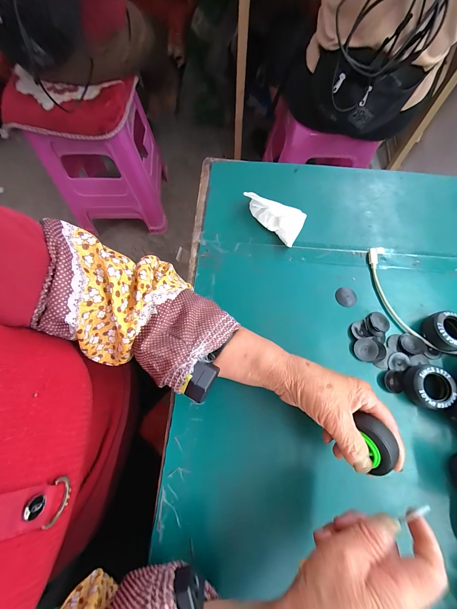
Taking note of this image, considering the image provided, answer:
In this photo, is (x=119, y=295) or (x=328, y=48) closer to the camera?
(x=119, y=295)

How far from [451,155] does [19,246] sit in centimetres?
167.1

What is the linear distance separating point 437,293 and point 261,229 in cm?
26.6

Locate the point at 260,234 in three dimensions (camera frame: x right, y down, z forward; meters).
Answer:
(0.048, -0.104, 0.358)

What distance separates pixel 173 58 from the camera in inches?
43.69

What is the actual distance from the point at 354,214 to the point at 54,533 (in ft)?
1.64

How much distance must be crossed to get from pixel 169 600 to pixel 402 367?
321 mm

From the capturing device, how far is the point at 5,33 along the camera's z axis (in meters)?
0.51

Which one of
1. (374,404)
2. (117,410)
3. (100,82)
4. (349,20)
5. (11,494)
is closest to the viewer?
(11,494)

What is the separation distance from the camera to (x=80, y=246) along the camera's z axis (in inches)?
8.58

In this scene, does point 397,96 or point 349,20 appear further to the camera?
point 397,96

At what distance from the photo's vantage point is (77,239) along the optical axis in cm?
21.6

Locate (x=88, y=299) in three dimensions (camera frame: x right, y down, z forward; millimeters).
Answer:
(-122, -5, 211)

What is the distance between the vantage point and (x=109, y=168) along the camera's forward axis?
1.24 metres

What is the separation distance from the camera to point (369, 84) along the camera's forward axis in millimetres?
537

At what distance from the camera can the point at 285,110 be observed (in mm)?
821

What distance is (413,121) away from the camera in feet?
3.55

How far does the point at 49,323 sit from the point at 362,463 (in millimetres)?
282

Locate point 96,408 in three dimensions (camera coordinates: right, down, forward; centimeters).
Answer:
(-15.2, 11.9, 27.7)

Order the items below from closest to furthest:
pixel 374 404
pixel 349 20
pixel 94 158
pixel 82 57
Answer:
pixel 374 404 → pixel 349 20 → pixel 82 57 → pixel 94 158

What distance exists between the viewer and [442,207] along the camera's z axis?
381mm

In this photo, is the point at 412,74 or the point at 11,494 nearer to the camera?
the point at 11,494

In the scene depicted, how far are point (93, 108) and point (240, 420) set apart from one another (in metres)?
0.85
